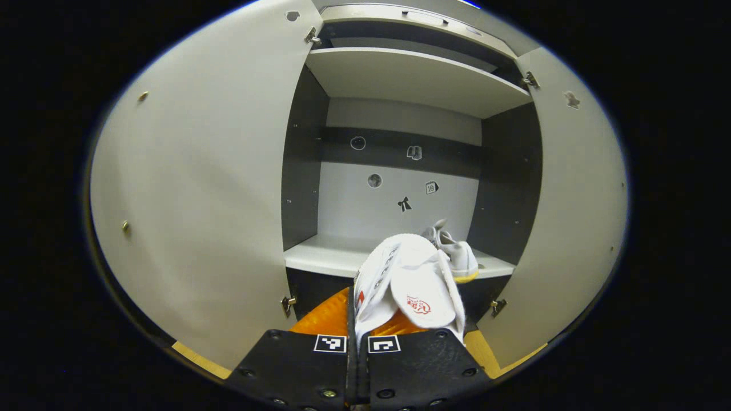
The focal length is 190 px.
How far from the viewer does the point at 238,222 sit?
0.16 meters

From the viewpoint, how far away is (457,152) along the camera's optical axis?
1.500ft

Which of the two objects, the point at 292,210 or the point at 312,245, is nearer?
the point at 292,210

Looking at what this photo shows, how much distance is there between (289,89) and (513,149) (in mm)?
467

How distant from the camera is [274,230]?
24.2 centimetres

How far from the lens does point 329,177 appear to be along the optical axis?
0.51 meters

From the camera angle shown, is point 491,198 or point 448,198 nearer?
point 491,198

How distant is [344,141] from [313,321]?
48.3 centimetres

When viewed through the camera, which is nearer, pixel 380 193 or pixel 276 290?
pixel 276 290

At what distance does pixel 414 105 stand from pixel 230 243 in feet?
1.78

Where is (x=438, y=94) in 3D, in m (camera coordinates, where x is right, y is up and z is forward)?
(0.186, 0.321, 0.346)

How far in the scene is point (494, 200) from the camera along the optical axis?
38.4cm

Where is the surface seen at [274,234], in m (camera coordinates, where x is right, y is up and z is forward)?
(-0.131, -0.046, 0.242)

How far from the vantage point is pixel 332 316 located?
0.292 ft

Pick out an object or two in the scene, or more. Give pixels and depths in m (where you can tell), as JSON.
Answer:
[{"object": "shelved shoe", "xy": [457, 254], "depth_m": 0.215}, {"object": "held shoe", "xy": [408, 285]}]

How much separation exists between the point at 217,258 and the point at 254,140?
147 mm

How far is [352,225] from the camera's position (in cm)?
54.3

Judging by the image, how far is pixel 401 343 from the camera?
56 millimetres
